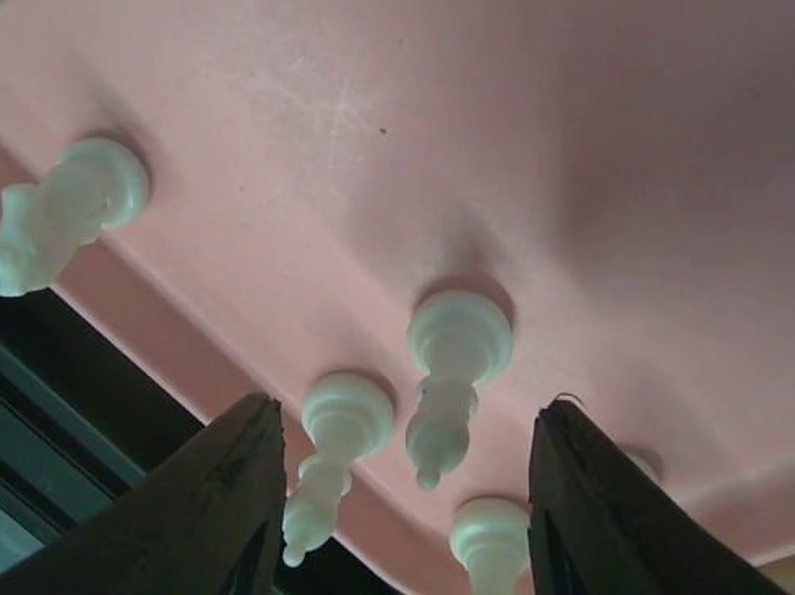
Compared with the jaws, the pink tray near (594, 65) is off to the right.
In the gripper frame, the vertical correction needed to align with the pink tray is 5cm up.
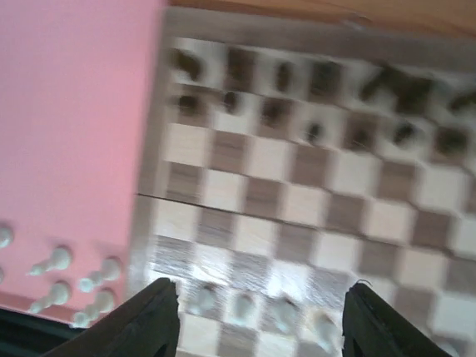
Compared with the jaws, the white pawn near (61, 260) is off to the left.
